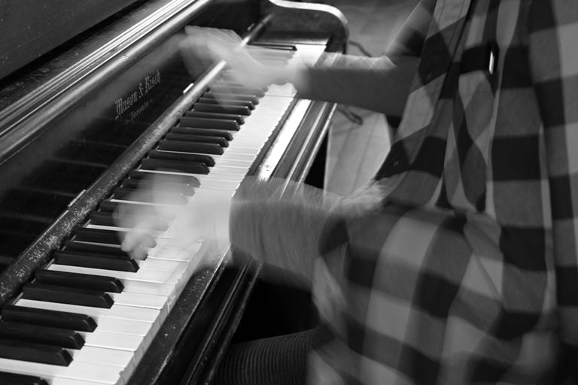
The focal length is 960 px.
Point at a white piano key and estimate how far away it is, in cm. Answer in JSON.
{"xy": [98, 310], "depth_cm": 92.3}
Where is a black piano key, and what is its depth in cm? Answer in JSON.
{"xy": [66, 295], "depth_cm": 92.9}
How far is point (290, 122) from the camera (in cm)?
137.4
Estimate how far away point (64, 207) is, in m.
1.045
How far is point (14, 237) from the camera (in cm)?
95.8
